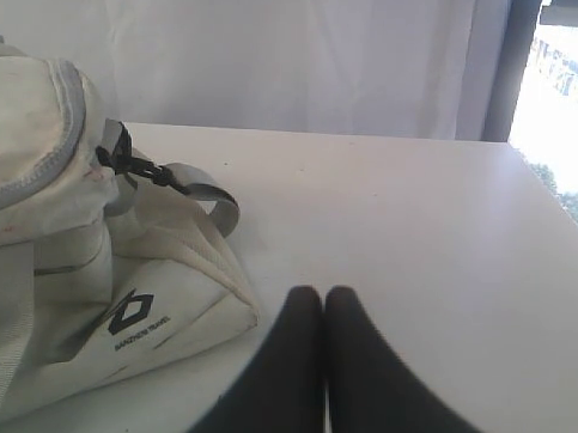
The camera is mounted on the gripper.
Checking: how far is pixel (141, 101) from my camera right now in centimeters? That's 79.1 cm.
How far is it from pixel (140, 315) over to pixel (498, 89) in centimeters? It's about 82.9 cm.
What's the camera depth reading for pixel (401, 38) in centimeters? It's about 75.7 cm away.
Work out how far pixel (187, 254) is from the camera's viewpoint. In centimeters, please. Around 41.9 cm.
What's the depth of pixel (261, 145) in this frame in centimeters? Somewhere near 72.1 cm.
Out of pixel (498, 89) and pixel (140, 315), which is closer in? Looks like pixel (140, 315).
